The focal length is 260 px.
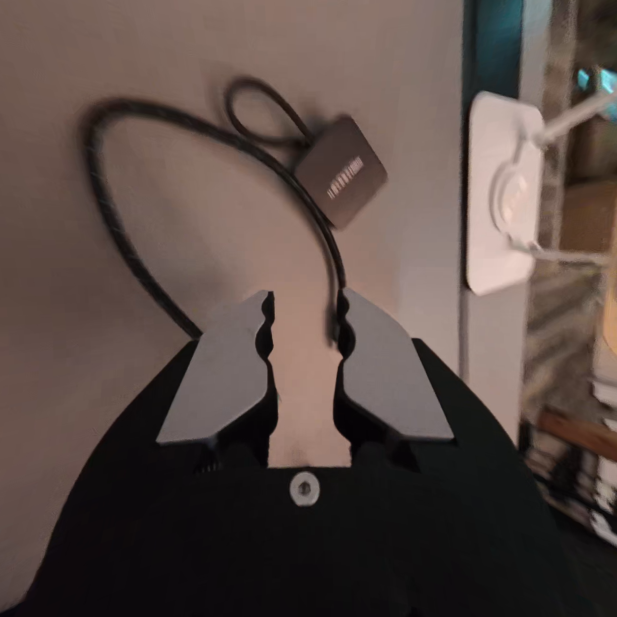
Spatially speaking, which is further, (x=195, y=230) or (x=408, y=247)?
(x=408, y=247)

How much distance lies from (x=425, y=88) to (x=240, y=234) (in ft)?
0.77

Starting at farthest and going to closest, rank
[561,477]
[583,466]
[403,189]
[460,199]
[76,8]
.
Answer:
[583,466], [561,477], [460,199], [403,189], [76,8]

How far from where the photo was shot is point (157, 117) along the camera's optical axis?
150mm

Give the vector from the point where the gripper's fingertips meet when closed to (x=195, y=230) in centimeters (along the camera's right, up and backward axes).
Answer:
(-7.3, 4.4, -2.5)

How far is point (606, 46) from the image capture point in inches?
80.83

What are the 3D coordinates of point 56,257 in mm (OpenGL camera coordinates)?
(-136, 28, -140)

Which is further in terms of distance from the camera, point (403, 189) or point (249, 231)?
point (403, 189)

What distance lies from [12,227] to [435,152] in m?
0.33

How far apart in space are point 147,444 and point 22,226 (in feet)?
0.49

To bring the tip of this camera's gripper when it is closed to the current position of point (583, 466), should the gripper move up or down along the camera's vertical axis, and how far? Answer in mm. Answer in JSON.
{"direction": "down", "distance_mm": 1077}

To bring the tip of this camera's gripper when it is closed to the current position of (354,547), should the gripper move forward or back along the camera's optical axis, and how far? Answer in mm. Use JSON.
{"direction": "back", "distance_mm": 102}

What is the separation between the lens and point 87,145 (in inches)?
5.27

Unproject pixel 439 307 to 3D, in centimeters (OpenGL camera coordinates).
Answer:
(15.4, 0.1, -30.5)

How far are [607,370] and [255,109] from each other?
442.5 cm

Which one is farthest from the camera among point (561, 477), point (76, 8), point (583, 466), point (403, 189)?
point (583, 466)

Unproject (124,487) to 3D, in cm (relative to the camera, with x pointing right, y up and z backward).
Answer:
(-3.8, -3.7, -5.4)

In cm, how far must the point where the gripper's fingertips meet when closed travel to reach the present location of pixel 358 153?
12.6

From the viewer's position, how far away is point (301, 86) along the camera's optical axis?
0.626 feet

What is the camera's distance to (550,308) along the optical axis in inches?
86.34

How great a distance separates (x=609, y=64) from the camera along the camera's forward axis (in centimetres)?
210.8

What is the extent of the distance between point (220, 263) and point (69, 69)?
0.393 ft

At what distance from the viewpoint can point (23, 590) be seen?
151mm

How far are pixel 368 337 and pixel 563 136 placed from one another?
9.415 ft

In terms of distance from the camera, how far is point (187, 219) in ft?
0.55

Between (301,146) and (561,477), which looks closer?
(301,146)

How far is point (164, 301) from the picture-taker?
14.3 centimetres
